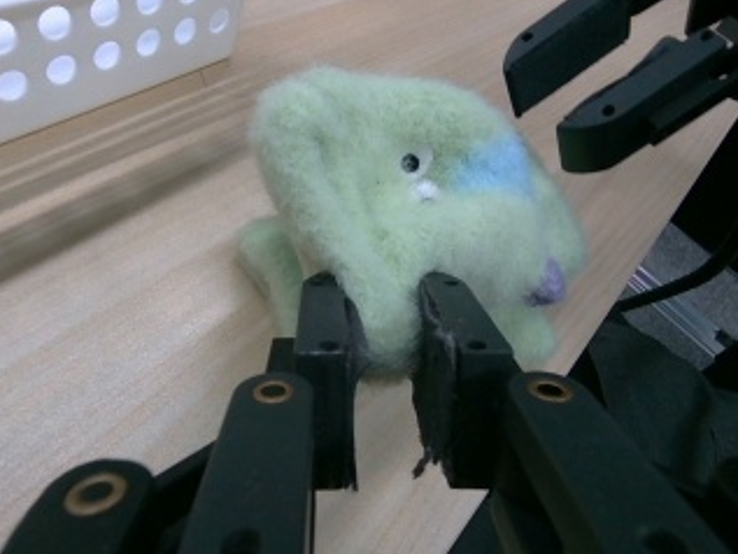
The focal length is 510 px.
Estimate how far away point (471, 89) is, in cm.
25.1
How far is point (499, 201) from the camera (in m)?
0.109
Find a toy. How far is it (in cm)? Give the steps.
Pixel: (406, 194)
Edge pixels: (397, 374), (430, 81)
Span in pixels = √((430 - 397)² + (374 - 81)²) = 295 px
True span ≈ 6.0 cm
Distance = focal length × true span / span in pixels = 510 × 6.0 / 295 = 10.4 cm
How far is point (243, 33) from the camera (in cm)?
21.6
